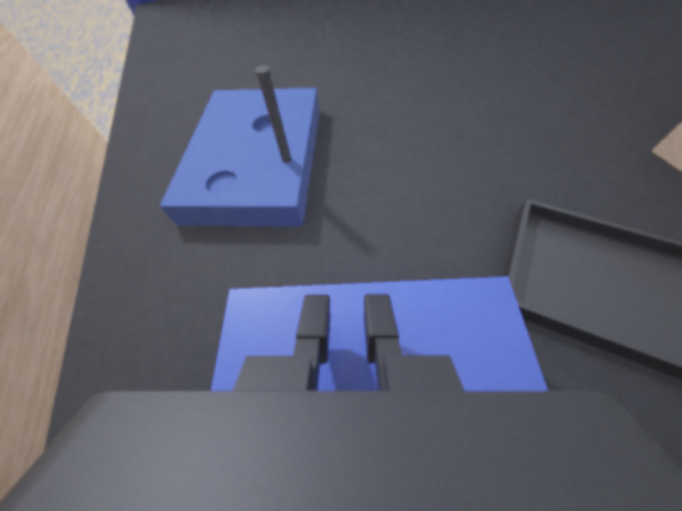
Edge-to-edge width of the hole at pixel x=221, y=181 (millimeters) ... 22
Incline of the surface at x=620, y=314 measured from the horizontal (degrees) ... 0
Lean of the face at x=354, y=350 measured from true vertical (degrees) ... 90
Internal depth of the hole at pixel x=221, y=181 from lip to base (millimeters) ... 4
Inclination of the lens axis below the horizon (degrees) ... 59
